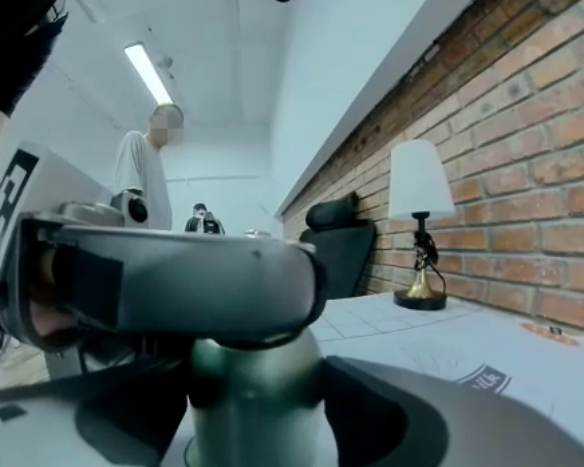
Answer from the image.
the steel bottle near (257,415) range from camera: 5.8 cm.
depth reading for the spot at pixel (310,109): 124.2 cm.
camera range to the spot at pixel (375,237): 84.4 cm.
